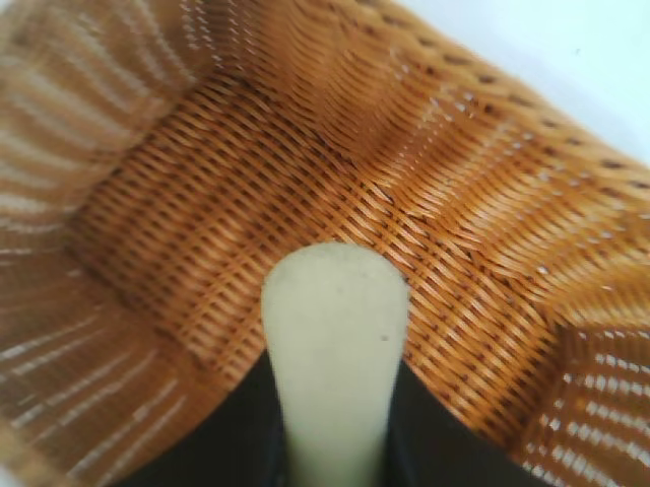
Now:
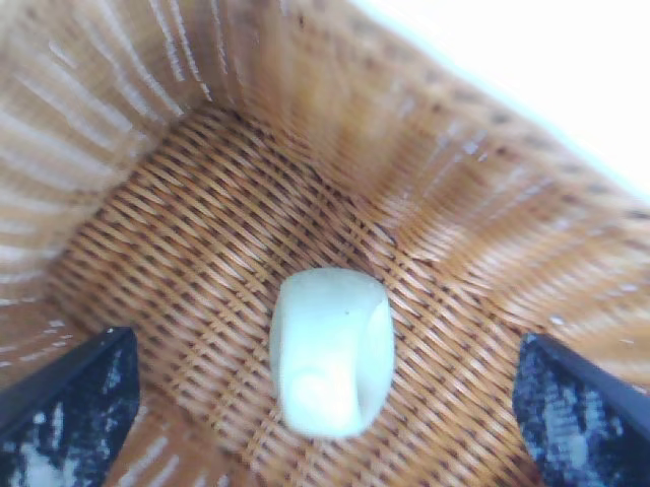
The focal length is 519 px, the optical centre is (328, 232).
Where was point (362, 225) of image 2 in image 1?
[361, 185]
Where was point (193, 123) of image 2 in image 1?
[205, 89]
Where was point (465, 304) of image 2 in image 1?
[457, 258]
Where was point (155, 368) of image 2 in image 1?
[166, 316]
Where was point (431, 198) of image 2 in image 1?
[426, 155]
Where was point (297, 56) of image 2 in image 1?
[302, 20]
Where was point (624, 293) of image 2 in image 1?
[602, 240]
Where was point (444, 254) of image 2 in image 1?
[438, 210]
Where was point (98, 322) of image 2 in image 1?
[113, 272]
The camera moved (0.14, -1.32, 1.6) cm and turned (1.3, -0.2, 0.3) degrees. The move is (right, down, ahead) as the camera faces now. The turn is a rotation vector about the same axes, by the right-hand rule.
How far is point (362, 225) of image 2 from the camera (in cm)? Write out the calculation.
Match in image 1: (361, 185)
Lens distortion: small
Without the rotation = (361, 185) rotated by (-1.3, 0.2, -0.3) degrees = (363, 197)
Disparity in y = 197 - 225 = -28 px
Pixels from centre = 197 - 232 = -35 px
Depth = (focal length * move down - pixels from centre * move ahead) / disparity = (519 * (-1.32) - (-35) * 1.6) / (-28) = (-685.08 - (-56)) / (-28) = -629.08 / (-28) = 22.5 cm
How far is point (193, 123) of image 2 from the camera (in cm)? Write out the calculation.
Match in image 1: (205, 89)
Lens distortion: small
Without the rotation = (205, 89) rotated by (-1.3, 0.2, -0.3) degrees = (207, 102)
Disparity in y = 102 - 123 = -21 px
Pixels from centre = 102 - 232 = -130 px
Depth = (focal length * move down - pixels from centre * move ahead) / disparity = (519 * (-1.32) - (-130) * 1.6) / (-21) = (-685.08 - (-208)) / (-21) = -477.08 / (-21) = 22.7 cm
